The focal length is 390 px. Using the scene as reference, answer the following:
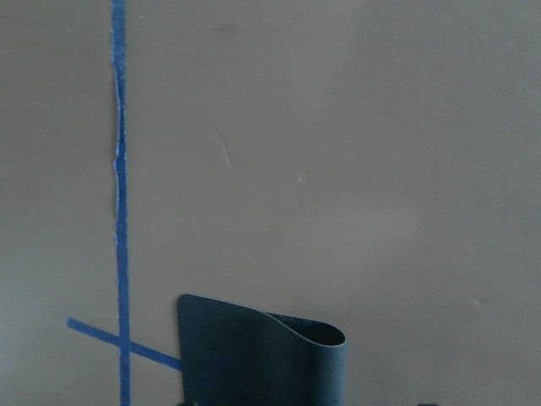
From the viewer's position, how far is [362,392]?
24.1 cm

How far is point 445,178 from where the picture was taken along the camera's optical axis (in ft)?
0.626

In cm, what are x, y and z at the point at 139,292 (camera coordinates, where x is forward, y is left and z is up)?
(28.7, 9.7, -6.6)

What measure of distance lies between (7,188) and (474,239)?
332mm

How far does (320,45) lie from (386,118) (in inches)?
1.94

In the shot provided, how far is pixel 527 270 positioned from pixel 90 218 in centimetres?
27.4

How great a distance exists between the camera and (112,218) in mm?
277

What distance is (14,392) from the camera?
0.387m

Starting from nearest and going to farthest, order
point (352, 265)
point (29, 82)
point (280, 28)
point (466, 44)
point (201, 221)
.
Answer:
point (466, 44), point (280, 28), point (352, 265), point (201, 221), point (29, 82)

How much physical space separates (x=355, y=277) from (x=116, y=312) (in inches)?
7.48

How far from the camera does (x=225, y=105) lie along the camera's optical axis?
222 millimetres

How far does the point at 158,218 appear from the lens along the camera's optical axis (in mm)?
262

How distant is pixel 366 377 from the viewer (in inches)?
9.33

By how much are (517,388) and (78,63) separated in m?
0.321

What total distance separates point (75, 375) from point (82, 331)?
5.2 cm

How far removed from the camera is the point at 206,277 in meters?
0.260

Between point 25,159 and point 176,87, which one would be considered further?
point 25,159

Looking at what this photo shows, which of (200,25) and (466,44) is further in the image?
(200,25)

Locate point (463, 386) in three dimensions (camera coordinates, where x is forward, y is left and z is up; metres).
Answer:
(0.216, -0.107, -0.103)

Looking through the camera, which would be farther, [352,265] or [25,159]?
[25,159]

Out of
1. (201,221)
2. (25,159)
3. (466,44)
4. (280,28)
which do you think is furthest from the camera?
(25,159)

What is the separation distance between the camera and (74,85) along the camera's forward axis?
258mm

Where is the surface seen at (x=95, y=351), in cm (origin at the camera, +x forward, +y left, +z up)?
(32.3, 14.6, -12.4)
